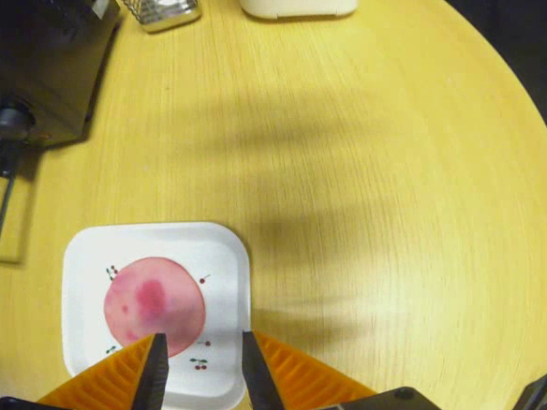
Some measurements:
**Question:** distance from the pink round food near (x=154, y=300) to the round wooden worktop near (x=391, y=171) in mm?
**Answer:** Around 202 mm, point to point.

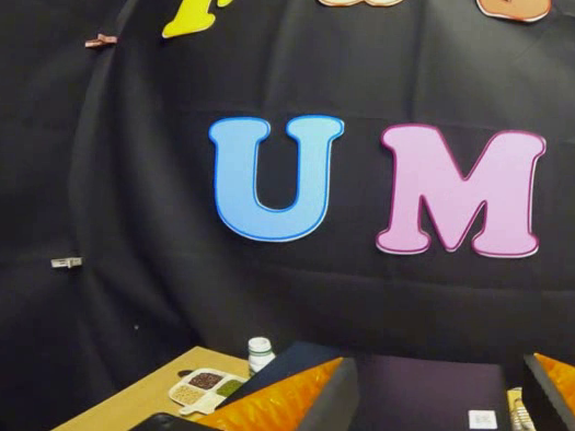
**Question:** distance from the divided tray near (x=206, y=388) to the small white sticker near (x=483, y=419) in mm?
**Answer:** Around 594 mm, point to point.

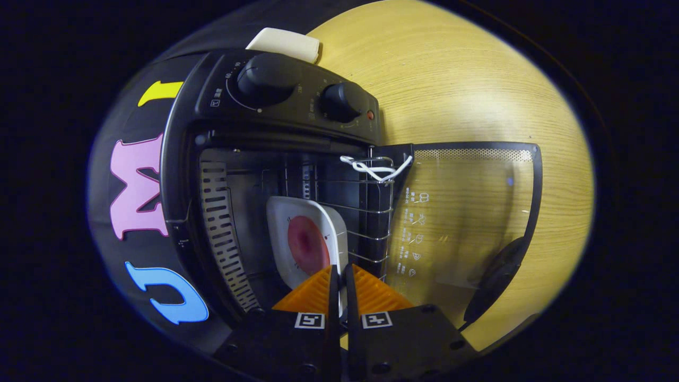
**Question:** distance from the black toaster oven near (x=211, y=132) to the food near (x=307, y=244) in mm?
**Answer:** Around 154 mm, point to point.

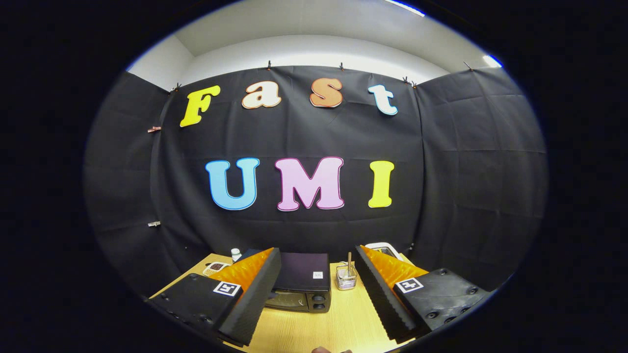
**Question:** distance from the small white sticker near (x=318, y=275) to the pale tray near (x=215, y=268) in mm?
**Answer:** Around 605 mm, point to point.

